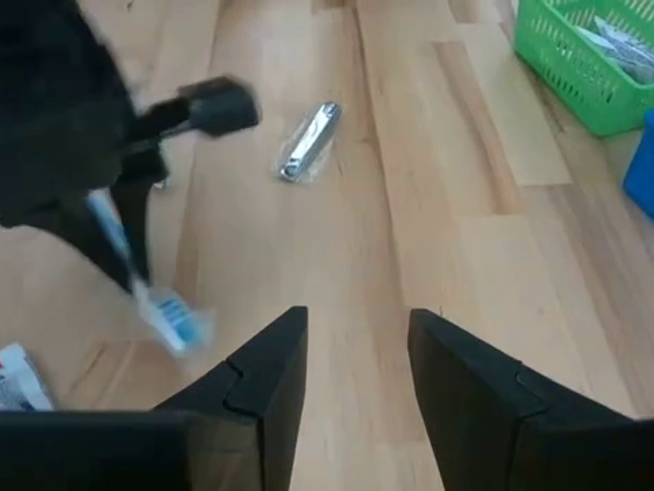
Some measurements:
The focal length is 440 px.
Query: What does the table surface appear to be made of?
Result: It appears to be made of light-coloured wood.
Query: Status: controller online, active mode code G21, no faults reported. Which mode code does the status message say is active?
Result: The active mode code is G21.
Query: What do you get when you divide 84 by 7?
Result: Dividing 84 by 7 gives 12.
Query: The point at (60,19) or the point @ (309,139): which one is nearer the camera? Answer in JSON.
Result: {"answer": "point at (60,19)"}
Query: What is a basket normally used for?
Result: Holding or carrying things
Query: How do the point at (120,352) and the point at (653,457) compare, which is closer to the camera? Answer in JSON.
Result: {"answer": "point at (653,457)"}
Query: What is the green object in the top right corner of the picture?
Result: A plastic basket
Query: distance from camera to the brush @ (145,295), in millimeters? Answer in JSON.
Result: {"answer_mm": 250}
